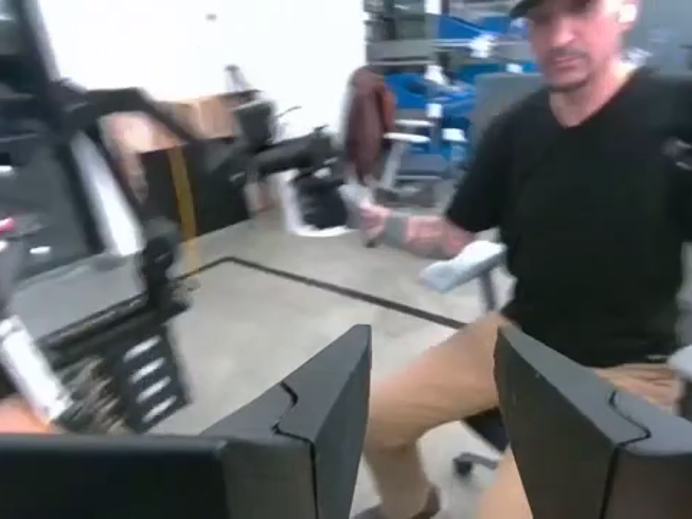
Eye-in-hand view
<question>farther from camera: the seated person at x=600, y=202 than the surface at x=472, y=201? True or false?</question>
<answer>false</answer>
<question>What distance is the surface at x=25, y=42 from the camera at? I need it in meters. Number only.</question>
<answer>3.17</answer>
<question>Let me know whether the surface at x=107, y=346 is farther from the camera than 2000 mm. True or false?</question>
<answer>false</answer>
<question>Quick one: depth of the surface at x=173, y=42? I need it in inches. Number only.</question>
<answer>137</answer>
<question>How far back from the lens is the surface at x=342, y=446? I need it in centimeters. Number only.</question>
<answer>7</answer>
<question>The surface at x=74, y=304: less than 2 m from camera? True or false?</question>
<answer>false</answer>
